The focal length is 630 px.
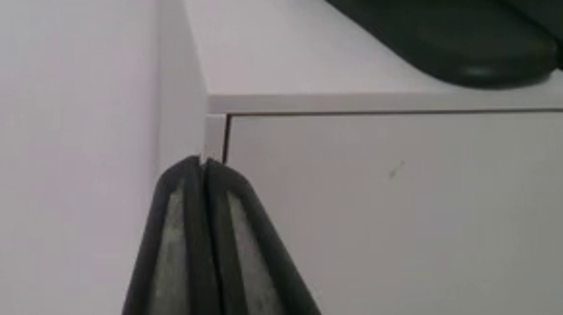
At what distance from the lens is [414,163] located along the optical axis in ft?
1.04

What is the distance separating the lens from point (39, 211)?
0.61 metres

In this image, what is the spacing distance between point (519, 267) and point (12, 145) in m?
0.43

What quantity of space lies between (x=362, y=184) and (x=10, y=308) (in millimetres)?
523

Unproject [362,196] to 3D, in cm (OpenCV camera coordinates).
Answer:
(3.7, 1.9, 31.9)

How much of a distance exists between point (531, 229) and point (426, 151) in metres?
0.09

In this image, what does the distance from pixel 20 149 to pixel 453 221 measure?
401mm

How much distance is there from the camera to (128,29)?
0.53 metres

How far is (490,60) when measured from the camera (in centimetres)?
30.1

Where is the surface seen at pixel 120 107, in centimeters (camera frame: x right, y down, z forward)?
(-15.0, -4.7, 56.8)

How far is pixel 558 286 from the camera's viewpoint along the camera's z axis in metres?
0.41

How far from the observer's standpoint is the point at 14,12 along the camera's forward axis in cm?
50.1

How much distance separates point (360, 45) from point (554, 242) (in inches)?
6.34

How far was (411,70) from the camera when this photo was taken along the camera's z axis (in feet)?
1.02

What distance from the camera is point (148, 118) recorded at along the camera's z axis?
58.1cm

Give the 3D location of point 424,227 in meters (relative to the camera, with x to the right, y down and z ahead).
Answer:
(0.071, 0.037, 0.345)

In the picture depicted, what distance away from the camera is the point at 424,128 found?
0.31 metres

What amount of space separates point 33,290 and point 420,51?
0.53 meters
